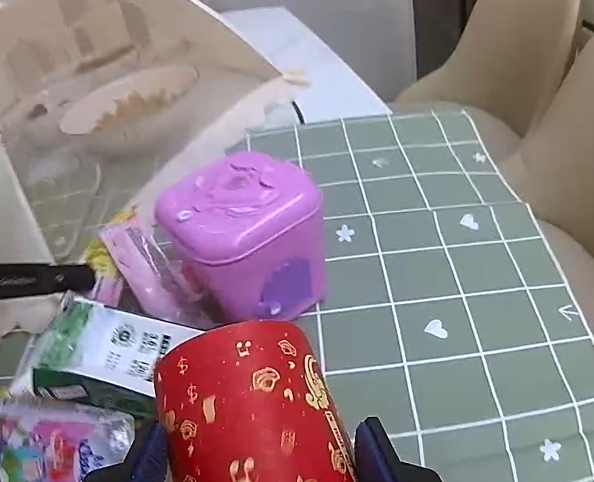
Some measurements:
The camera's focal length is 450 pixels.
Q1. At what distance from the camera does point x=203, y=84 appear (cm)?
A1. 50.4

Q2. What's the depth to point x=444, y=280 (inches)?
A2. 11.9

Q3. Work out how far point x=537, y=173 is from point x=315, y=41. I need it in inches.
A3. 18.6

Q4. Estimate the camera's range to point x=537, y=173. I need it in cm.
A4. 78.4

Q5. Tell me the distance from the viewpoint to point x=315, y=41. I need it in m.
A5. 0.715

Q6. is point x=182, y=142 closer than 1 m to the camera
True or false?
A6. True.

